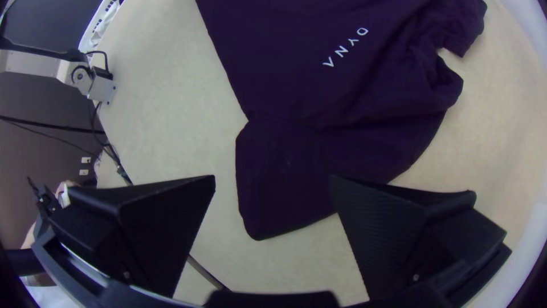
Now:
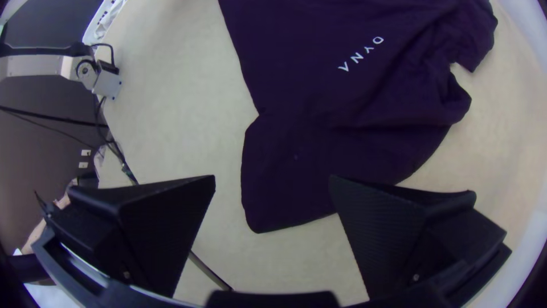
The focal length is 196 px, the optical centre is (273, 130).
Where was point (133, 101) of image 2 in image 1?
[126, 106]
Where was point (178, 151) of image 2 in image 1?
[169, 153]
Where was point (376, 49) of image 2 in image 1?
[360, 41]
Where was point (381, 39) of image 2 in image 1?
[365, 30]
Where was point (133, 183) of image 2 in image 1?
[129, 184]
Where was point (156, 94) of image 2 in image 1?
[148, 98]
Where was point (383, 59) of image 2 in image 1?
[369, 50]
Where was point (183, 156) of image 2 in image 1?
[174, 158]
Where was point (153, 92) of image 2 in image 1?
[145, 97]
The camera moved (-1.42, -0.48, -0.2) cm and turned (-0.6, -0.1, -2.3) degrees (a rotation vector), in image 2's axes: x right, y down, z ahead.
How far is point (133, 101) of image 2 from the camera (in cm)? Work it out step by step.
In image 1: (126, 106)
Lens distortion: too large to triangulate
Depth ≈ 30.0 cm
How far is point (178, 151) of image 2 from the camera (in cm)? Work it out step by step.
In image 1: (169, 153)
Lens distortion: too large to triangulate
Depth ≈ 25.7 cm
